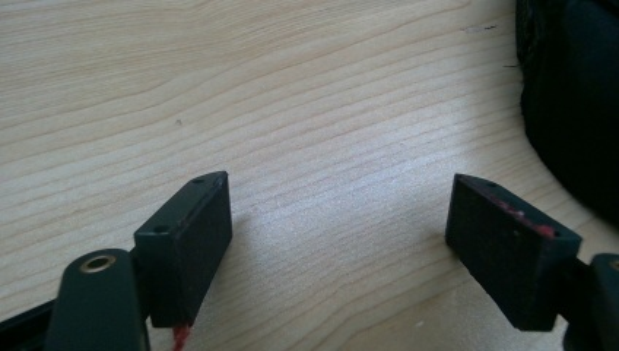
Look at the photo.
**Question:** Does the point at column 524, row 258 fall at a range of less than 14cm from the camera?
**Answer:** yes

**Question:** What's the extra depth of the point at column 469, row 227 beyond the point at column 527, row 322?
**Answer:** 3.1cm

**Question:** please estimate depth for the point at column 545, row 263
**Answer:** 7.6cm

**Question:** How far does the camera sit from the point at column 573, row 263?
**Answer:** 7.5cm

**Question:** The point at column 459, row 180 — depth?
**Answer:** 12.6cm

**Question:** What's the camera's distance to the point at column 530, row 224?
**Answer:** 7.9cm

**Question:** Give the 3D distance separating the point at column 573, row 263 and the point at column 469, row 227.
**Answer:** 3.8cm

